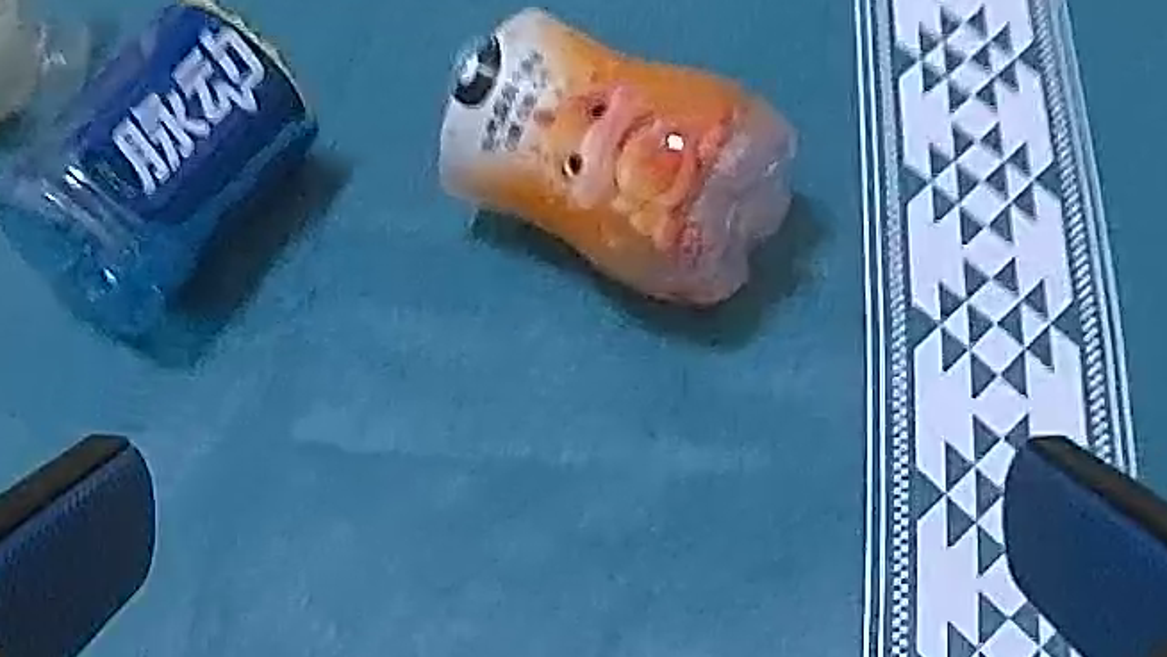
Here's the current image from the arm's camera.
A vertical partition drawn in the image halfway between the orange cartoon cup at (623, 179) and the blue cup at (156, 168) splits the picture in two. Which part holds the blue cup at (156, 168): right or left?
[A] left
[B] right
A
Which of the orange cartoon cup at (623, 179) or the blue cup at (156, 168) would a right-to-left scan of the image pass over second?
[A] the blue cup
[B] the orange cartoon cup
A
